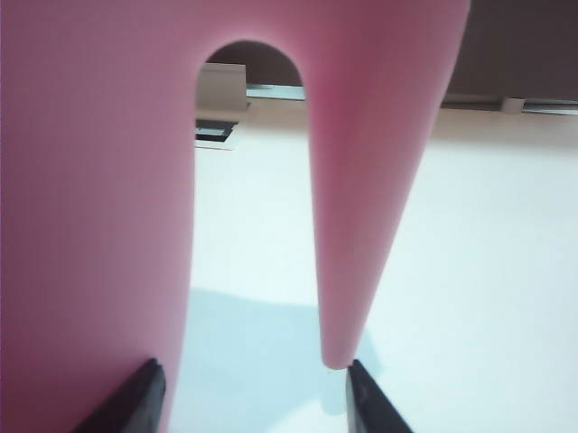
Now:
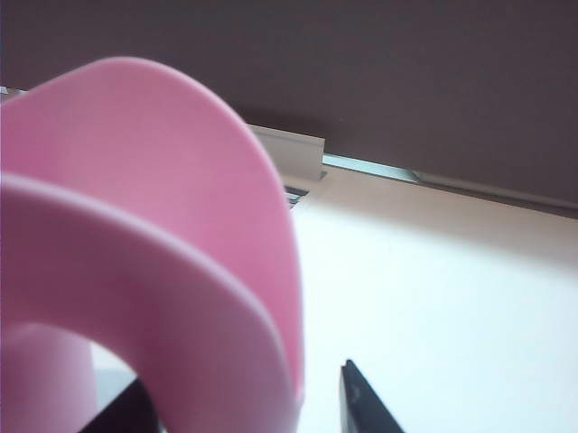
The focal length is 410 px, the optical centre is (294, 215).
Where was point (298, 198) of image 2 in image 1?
[230, 128]
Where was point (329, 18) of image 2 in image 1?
out of view
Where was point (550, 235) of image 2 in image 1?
[456, 125]
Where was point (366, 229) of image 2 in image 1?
[306, 142]
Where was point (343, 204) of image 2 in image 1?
[277, 126]
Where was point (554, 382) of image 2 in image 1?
[495, 219]
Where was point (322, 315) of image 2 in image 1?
[295, 211]
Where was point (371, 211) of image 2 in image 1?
[305, 128]
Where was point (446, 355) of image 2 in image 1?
[409, 218]
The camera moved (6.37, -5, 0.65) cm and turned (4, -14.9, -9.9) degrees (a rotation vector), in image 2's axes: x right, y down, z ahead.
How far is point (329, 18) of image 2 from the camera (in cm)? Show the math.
Same point in image 1: out of view, so can't triangulate
Estimated depth ~ 45.2 cm
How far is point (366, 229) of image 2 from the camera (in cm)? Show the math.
Same point in image 1: (306, 142)
Lens distortion: small
With the camera's turn undone = (306, 142) rotated by (-4, 14.9, 9.9) degrees = (425, 181)
Shift in x = 425 - 366 = 59 px
Pixels from centre = 425 - 294 = 131 px
Depth = (focal length * move right - pixels from centre * move ahead) / shift = (410 * 6.37 - 131 * 0.65) / 59 = (2611.7 - 85.15) / 59 = 2526.55 / 59 = 42.8 cm
